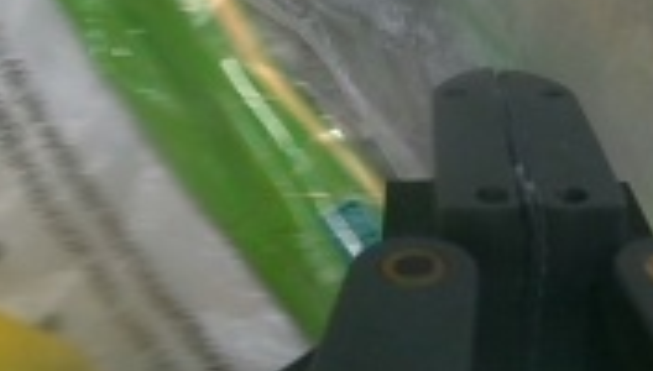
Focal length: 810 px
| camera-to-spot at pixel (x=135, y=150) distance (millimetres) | 147 |
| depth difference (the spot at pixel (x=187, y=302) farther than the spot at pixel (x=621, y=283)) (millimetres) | 77 |
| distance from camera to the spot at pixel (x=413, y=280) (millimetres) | 69 |
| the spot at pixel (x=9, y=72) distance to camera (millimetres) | 152 |
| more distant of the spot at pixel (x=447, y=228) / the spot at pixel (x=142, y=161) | spot at pixel (x=142, y=161) |
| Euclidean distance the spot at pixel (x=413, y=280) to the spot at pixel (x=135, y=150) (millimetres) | 89 |
